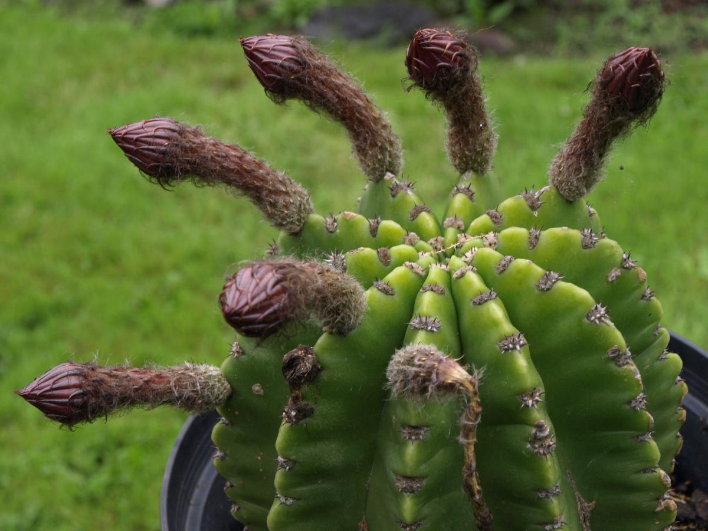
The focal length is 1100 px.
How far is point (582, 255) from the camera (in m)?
0.390
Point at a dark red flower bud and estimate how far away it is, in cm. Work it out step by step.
Location: (59, 393)
Edge pixels: (15, 390), (86, 396)
Span in the image = sqrt((86 - 15)^2 + (396 - 390)^2) = 71 px
Actual span ≈ 2.4 cm
Depth = focal length * actual span / span in the image = 1100 * 2.4 / 71 = 37.2 cm
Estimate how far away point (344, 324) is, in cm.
36.9
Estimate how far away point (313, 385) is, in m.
0.374
